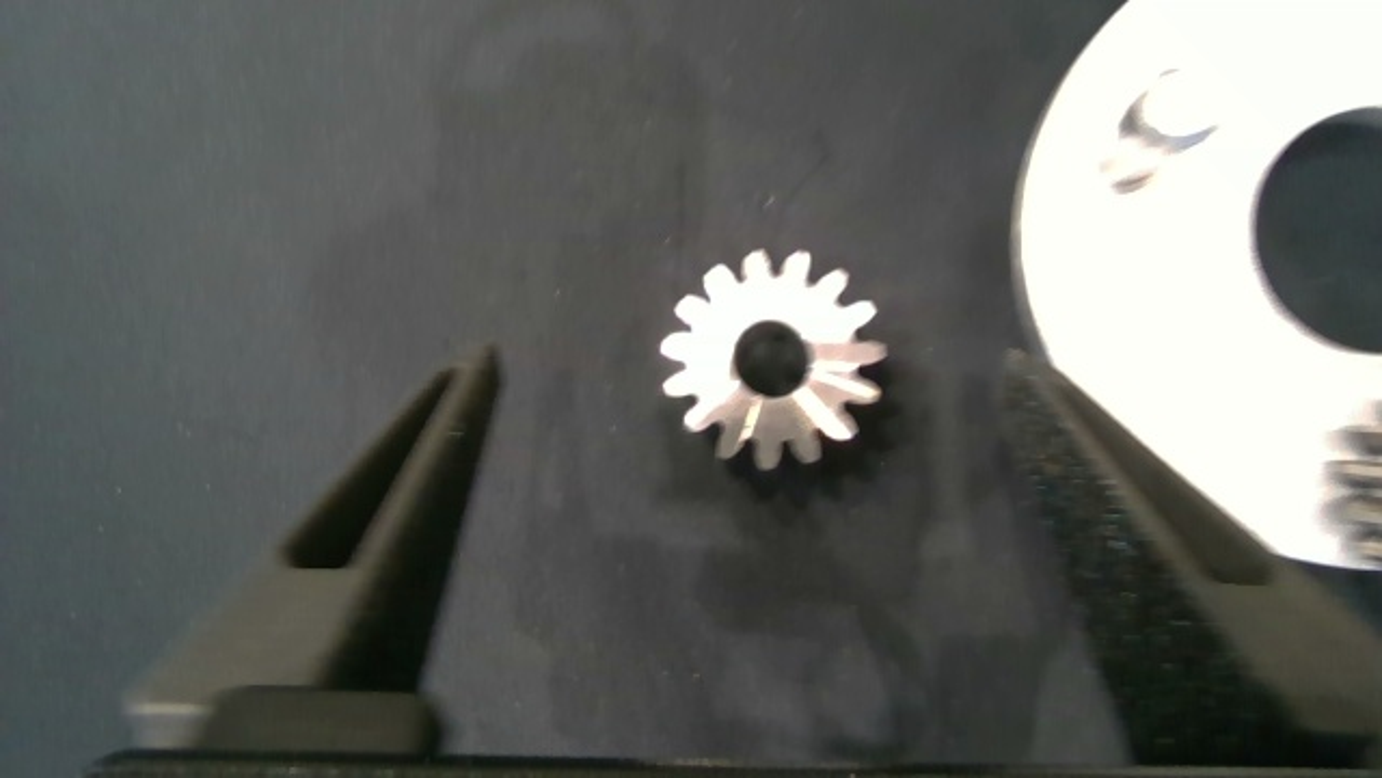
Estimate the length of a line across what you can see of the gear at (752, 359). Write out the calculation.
Real span ~ 4.5 cm
Edge pixels: (672, 359), (879, 359)
Span in the image = 879 - 672 = 207 px
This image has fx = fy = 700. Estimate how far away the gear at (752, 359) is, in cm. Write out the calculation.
Distance = focal length * real span / span in the image = 700 * 4.5 / 207 = 15.2 cm
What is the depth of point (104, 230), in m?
0.174
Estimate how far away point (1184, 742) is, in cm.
7.6
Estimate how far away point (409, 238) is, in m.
0.167
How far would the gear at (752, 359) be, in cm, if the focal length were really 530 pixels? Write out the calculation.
Distance = focal length * real span / span in the image = 530 * 4.5 / 207 = 11.5 cm
